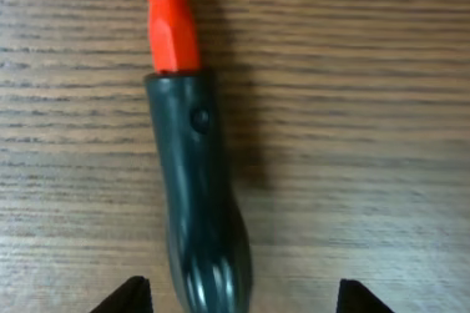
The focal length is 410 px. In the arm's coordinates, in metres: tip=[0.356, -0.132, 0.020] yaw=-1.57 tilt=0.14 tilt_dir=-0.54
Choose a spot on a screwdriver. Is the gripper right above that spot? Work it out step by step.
Screwdriver: at (206, 232)
Where the gripper would land: (241, 266)
Gap right in the picture ≈ -0.010 m
Gap up in the picture ≈ 0.011 m
Picture right, in the arm's axes = (cos(yaw), sin(yaw)) = (cos(-1.57), sin(-1.57)) = (0.001, -1.000)
Picture up, in the arm's axes = (-sin(yaw), cos(yaw)) = (1.000, 0.001)
Move = gap right × picture right + gap up × picture up = -0.010 × (0.001, -1.000) + 0.011 × (1.000, 0.001) = (0.011, 0.010) m
New position = tip + move = (0.356, -0.132) + (0.011, 0.010) = (0.367, -0.122) m
Length of the move = √(0.011² + 0.010²) = 0.015 m
Lined up (within 0.02 m)? 0.015 < 0.02, so yes
